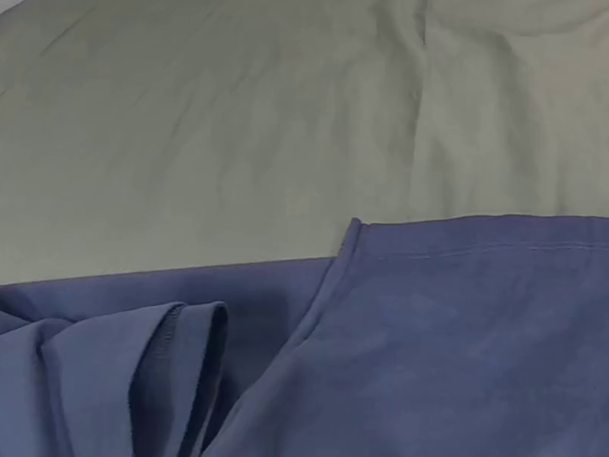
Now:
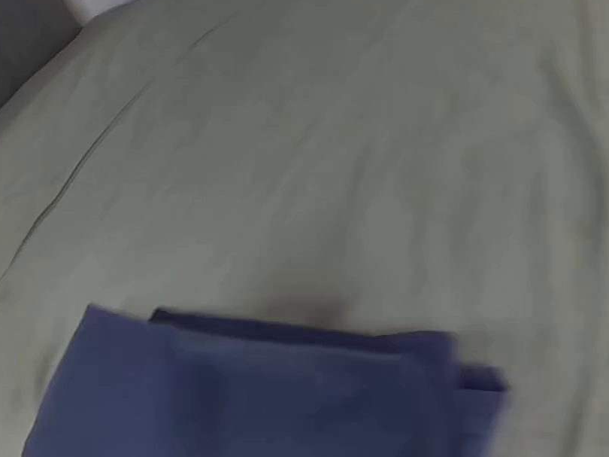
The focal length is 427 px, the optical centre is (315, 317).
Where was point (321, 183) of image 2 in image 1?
[143, 144]
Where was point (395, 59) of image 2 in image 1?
[230, 23]
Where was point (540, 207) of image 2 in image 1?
[348, 131]
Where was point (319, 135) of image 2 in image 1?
[148, 103]
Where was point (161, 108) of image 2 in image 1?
[20, 103]
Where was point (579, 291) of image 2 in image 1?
[384, 201]
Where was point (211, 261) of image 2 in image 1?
[45, 232]
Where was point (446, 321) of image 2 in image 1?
[244, 248]
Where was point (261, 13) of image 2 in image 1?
[120, 2]
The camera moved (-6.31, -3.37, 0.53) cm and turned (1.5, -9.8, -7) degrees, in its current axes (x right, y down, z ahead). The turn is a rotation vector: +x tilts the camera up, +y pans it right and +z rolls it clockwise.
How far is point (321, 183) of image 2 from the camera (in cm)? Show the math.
Match in image 1: (143, 144)
Lens distortion: too large to triangulate
Depth by eye ≈ 28.9 cm
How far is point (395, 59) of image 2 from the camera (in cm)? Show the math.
Match in image 1: (230, 23)
Lens distortion: too large to triangulate
Depth by eye ≈ 35.4 cm
